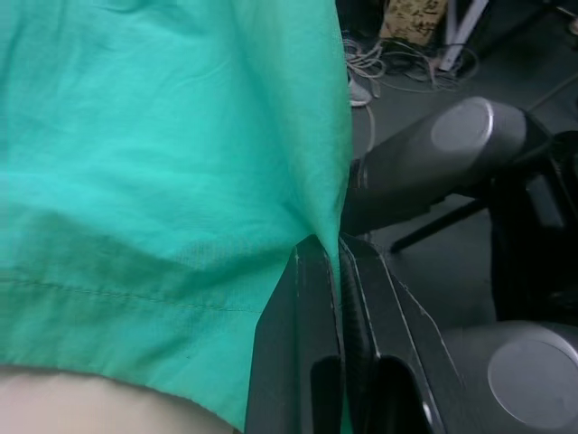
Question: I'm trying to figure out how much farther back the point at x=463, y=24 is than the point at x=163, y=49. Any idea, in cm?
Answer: 108.2 centimetres.

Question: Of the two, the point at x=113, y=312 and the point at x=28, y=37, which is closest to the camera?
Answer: The point at x=113, y=312, it seems.

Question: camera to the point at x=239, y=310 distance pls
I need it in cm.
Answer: 9.5 centimetres.

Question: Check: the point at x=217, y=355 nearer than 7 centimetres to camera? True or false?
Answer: False

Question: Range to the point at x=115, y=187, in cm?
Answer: That's 11.3 centimetres.

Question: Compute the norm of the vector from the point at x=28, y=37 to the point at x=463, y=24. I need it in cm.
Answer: I'd say 144.9 centimetres.

